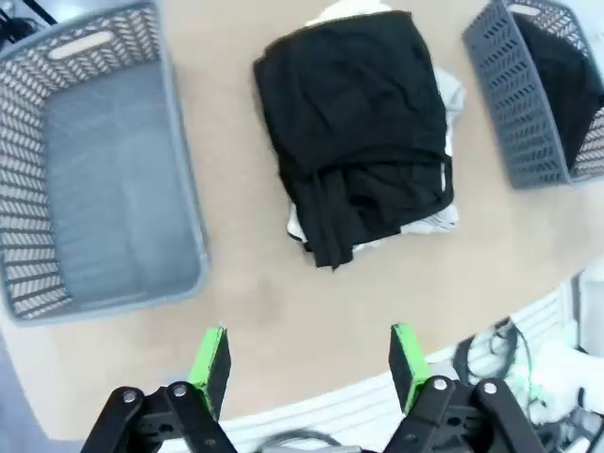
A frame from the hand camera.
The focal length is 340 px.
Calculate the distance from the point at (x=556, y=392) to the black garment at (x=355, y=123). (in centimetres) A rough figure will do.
71
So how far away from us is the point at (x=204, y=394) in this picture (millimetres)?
98
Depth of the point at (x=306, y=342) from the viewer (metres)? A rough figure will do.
0.41
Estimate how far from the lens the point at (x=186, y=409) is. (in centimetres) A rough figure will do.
9
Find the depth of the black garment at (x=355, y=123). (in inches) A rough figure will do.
14
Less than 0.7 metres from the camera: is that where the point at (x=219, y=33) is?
yes
